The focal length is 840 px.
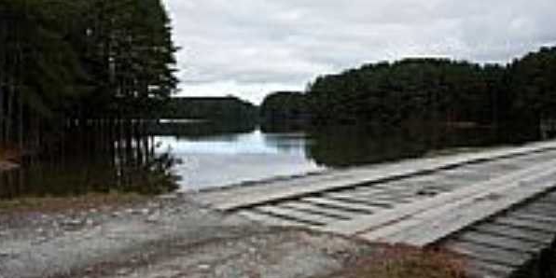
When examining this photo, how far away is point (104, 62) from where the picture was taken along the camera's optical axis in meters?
72.3

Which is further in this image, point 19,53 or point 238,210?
point 19,53

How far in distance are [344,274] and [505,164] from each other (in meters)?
16.2

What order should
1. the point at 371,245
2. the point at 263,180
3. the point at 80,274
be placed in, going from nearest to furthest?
1. the point at 80,274
2. the point at 371,245
3. the point at 263,180

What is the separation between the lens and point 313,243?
33.9 feet

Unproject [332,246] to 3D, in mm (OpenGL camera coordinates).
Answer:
(657, -1296, -10117)

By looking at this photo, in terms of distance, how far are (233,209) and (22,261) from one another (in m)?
4.31

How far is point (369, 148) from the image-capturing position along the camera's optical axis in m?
57.7

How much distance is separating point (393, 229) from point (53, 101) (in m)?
47.2

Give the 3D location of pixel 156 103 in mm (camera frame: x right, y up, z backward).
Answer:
(-11354, 3349, -78438)

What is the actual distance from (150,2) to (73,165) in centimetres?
3895

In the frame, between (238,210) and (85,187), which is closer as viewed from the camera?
(238,210)

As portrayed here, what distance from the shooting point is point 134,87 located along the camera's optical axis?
2901 inches

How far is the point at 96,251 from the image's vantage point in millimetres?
9641

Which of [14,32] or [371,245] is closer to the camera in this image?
[371,245]

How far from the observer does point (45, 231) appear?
10734mm

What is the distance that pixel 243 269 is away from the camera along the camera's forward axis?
882cm

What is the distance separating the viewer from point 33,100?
51438 mm

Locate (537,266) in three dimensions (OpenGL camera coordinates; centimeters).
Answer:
(346, -169, -1119)

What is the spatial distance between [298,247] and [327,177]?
27.4 feet

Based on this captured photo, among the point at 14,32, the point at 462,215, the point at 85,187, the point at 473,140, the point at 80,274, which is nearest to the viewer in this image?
the point at 80,274

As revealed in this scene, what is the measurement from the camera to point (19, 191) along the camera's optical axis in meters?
27.2

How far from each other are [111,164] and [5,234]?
33.8 metres
